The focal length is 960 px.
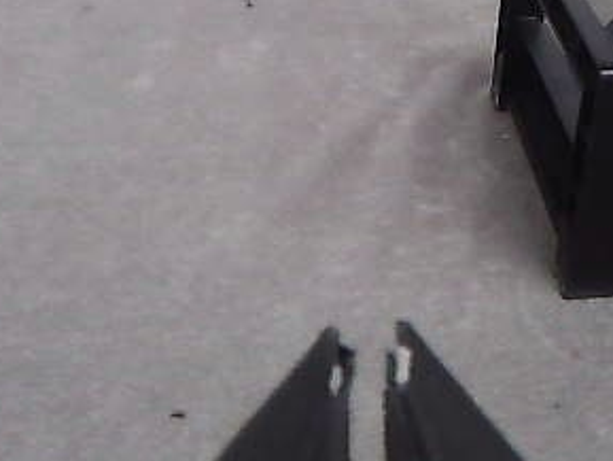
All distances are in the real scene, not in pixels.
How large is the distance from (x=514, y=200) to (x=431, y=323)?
0.068m

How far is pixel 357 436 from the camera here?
11.3cm

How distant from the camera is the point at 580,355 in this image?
276 mm

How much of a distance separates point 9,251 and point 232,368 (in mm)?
93

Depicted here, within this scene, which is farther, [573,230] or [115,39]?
[115,39]

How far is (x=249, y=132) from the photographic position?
0.372 meters

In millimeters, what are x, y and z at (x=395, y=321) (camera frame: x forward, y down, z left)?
(290, 27, -27)

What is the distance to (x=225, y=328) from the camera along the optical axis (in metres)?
0.291

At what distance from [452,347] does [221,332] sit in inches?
2.66

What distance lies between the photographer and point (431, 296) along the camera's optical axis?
298 mm

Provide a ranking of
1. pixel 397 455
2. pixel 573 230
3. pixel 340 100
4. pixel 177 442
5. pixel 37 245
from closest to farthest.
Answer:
pixel 397 455, pixel 177 442, pixel 573 230, pixel 37 245, pixel 340 100

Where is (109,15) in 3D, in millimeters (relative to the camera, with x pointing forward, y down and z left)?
(453, -101, 93)

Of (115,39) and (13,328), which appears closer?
(13,328)

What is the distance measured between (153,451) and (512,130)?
0.187 meters

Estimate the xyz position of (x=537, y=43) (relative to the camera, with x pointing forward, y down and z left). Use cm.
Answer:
(33.8, -6.7, -8.3)

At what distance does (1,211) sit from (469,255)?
6.29 inches

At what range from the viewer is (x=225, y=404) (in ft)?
0.881

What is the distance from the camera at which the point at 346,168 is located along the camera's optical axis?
35.2cm

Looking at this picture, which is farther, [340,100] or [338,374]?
[340,100]

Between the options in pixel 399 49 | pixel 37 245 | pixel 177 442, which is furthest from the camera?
pixel 399 49

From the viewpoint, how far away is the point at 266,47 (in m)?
0.425

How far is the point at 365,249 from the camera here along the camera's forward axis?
31.5cm

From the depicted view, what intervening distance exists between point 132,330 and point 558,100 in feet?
0.497
